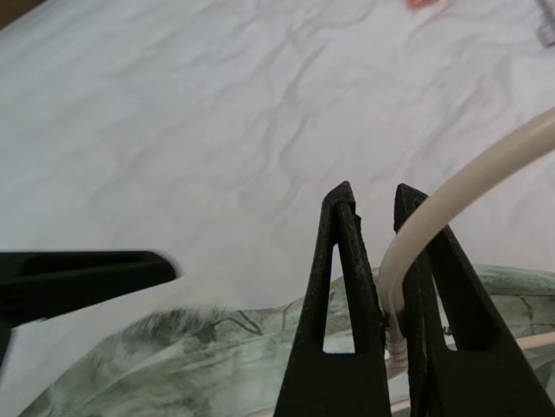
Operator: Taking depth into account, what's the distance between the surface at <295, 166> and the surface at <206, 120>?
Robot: Estimated: 13.8cm.
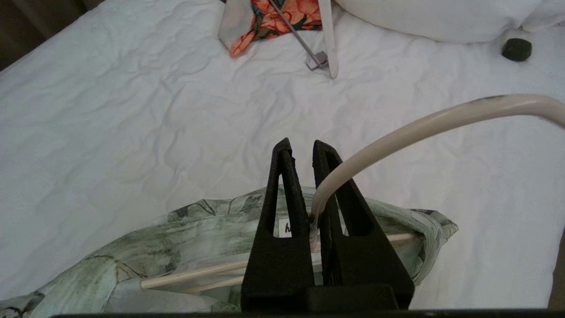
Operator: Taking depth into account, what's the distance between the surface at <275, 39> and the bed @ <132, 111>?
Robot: Estimated: 36.9cm.
